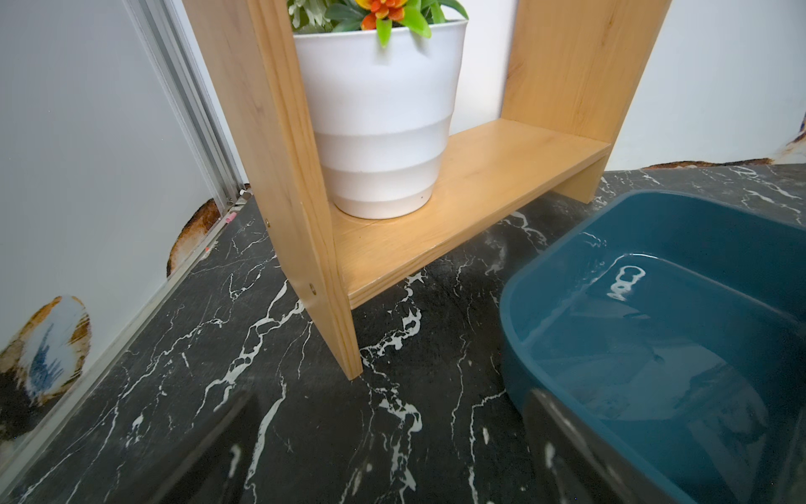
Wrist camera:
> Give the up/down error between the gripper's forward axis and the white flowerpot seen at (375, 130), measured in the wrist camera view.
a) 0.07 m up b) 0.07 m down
a) 0.07 m up
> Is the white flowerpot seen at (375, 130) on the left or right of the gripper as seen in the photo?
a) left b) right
a) left
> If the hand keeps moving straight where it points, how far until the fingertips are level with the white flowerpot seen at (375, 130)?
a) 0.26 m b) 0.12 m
b) 0.12 m
